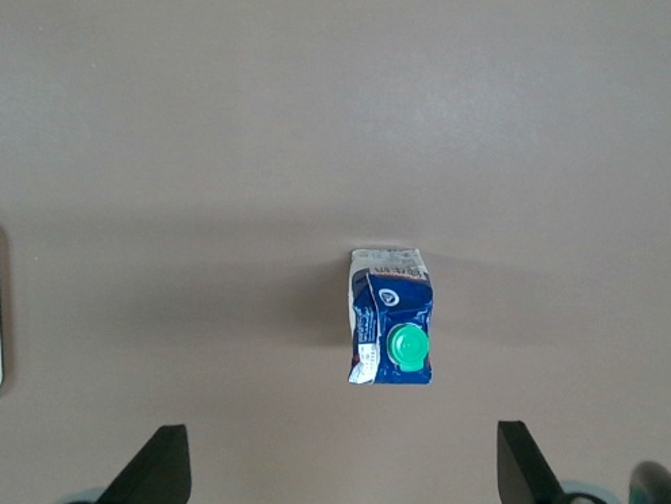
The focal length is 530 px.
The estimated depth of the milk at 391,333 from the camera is 40.5 centimetres.
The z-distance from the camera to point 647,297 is 58.3 centimetres.
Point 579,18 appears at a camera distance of 53.2 centimetres.
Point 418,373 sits 41.3 centimetres from the camera.
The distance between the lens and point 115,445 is 65.4 centimetres.
